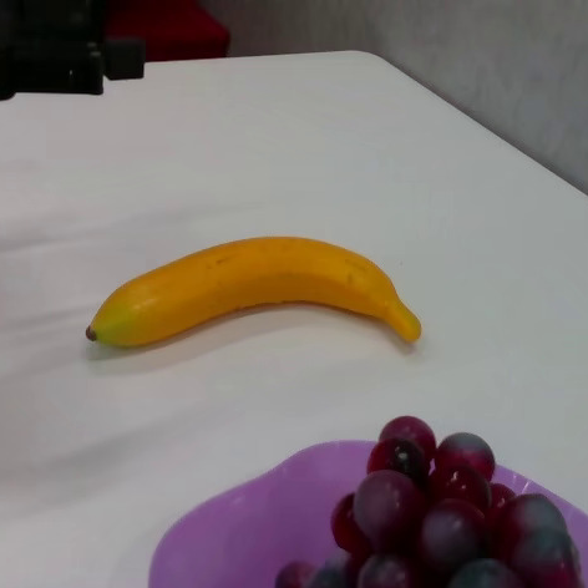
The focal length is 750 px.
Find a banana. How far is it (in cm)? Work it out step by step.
Location: (251, 285)
Opposite edges: (112, 294), (396, 289)
Size in the image = sqrt((396 - 112)**2 + (294 - 289)**2) = 284 px
Real size ~ 17.2 cm
Distance = focal length * real size / size in the image = 750 * 17.2 / 284 = 45.4 cm
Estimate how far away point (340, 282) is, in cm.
47.2
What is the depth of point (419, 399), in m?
0.440
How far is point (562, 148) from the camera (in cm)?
71.5
